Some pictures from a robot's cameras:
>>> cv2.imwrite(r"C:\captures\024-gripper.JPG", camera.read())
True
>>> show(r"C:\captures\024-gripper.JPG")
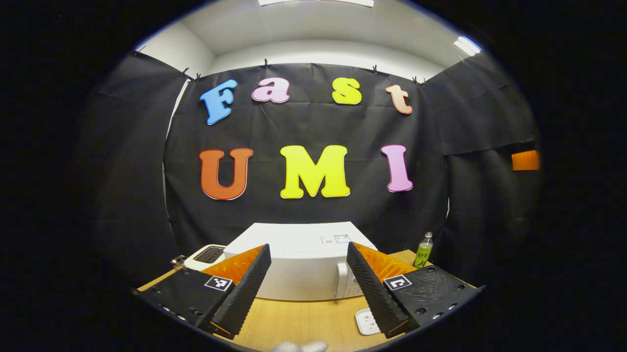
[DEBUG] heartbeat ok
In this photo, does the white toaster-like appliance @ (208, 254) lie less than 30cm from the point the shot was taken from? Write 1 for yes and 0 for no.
0

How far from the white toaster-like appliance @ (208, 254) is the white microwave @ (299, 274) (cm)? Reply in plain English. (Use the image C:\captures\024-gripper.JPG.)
The distance is about 32.3cm.

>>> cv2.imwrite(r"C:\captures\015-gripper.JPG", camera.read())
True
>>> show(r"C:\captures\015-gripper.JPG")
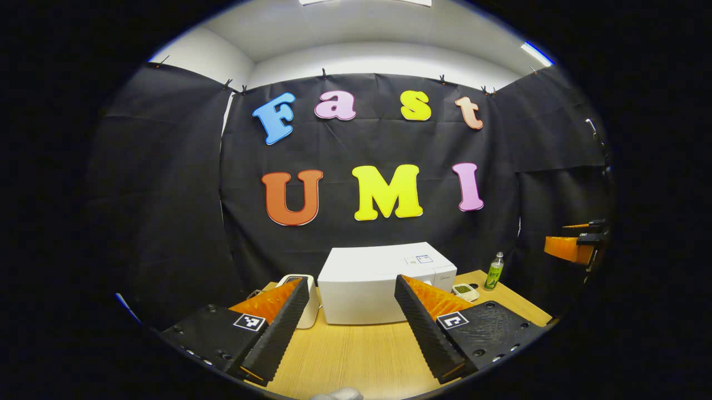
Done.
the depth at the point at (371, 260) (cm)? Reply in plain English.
It's about 53.1cm away.

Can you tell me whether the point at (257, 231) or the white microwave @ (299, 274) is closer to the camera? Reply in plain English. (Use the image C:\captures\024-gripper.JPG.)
That would be the white microwave @ (299, 274).

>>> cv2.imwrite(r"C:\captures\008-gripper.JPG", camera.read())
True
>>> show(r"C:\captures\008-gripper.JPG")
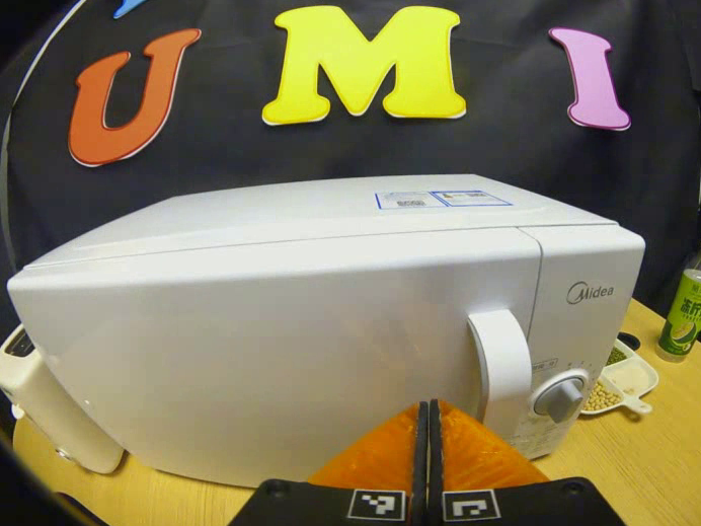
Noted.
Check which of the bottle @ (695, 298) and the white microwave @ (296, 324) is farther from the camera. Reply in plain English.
The bottle is more distant.

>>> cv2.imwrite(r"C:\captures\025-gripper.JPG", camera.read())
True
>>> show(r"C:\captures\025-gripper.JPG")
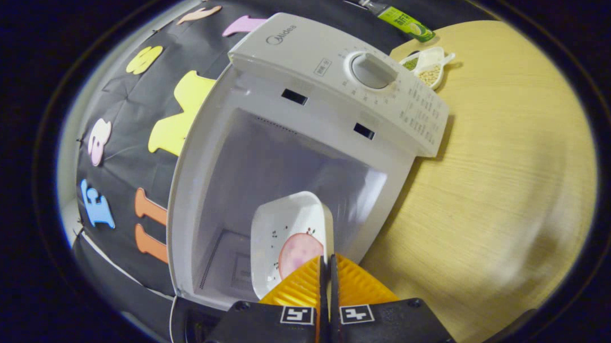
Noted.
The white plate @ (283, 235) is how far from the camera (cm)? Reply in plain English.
About 19.1cm from the camera.

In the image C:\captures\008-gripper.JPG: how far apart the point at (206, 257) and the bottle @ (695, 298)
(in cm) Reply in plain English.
Straight line: 47.8cm.

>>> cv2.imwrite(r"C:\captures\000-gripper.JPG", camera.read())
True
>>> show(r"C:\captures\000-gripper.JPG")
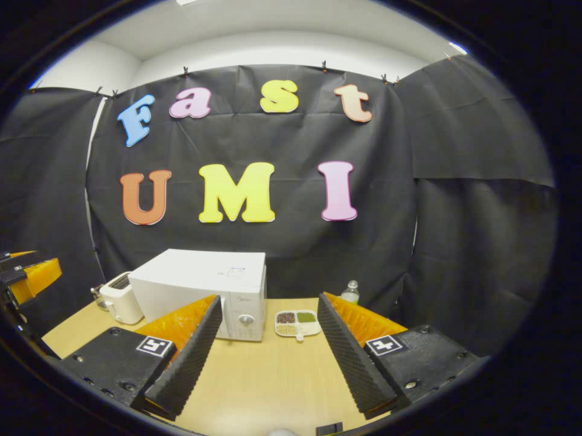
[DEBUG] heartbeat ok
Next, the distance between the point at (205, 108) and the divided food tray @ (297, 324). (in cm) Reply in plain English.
Estimated: 116.5cm.

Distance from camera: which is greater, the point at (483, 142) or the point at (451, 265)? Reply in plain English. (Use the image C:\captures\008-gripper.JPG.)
The point at (483, 142) is further away.

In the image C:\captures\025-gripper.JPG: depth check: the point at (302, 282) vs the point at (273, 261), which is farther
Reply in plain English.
Probably the point at (273, 261).

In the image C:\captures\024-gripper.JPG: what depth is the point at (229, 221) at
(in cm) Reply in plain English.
I'd say 66.0cm.

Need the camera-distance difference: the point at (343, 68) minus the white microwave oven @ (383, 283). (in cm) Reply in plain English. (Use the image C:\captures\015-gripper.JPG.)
37.8cm, approximately.

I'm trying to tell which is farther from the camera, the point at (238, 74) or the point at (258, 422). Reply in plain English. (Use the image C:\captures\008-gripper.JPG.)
The point at (238, 74), it's more distant.

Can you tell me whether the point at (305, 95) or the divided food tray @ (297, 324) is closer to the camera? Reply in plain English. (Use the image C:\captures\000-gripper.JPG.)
The divided food tray @ (297, 324) is closest.

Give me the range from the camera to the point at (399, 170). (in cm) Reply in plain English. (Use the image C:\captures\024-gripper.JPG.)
The depth is 75.7cm.

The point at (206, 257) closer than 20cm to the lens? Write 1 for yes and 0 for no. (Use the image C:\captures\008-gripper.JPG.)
1

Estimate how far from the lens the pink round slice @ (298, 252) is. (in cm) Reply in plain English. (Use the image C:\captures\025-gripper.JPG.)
Roughly 16.3cm from the viewpoint.

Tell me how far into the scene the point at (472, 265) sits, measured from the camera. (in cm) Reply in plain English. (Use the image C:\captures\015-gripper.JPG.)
It's 79.8cm away.

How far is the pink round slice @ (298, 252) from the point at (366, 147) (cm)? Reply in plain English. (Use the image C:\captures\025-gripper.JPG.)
Close to 14.0cm.

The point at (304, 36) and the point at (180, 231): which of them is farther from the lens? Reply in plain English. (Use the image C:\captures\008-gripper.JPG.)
The farther one is the point at (304, 36).

